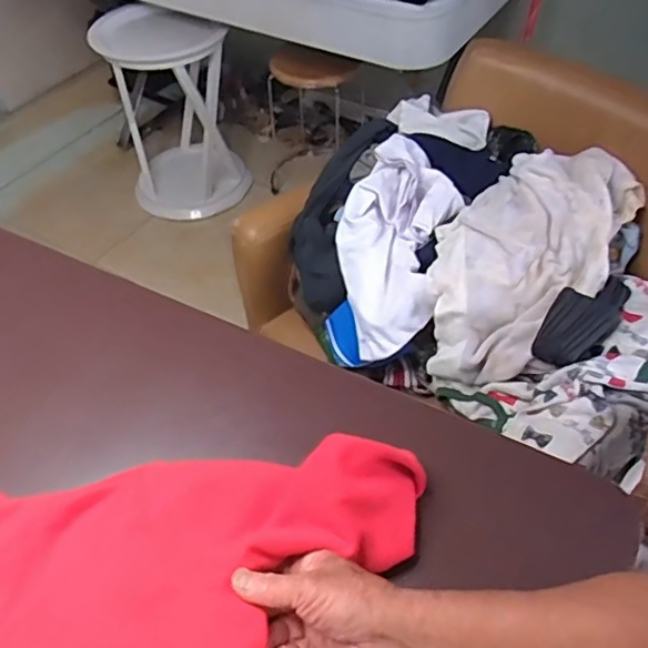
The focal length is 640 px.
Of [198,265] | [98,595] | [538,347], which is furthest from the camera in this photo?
[198,265]

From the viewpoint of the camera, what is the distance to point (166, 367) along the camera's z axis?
0.747 m

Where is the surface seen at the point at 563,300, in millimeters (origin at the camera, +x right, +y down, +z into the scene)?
(327, -32, 882)

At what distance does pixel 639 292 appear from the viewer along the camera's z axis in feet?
3.036

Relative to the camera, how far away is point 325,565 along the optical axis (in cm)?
49.5

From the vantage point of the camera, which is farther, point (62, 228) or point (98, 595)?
point (62, 228)

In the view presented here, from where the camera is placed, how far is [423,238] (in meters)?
0.989

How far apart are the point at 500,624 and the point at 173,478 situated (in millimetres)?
314

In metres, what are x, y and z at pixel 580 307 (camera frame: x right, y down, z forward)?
(0.348, -0.022, 0.875)

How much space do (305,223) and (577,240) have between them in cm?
42.7

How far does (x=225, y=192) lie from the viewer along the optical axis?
6.851ft

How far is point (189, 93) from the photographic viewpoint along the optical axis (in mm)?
1804

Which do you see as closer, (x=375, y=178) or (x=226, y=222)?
(x=375, y=178)

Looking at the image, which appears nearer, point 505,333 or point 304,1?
point 505,333

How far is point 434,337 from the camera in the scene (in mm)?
1003

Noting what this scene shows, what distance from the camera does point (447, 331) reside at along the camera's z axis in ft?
3.126

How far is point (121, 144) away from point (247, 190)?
58.8 cm

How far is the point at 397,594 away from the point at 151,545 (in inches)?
8.66

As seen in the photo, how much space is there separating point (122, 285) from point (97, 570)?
38.2 centimetres

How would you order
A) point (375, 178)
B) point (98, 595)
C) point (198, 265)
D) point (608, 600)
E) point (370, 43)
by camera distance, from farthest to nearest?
1. point (198, 265)
2. point (370, 43)
3. point (375, 178)
4. point (98, 595)
5. point (608, 600)

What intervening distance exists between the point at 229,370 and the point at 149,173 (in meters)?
1.488

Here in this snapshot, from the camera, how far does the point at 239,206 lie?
2.114 m

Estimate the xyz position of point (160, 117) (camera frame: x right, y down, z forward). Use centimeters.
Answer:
(-63.6, -80.3, 250.6)
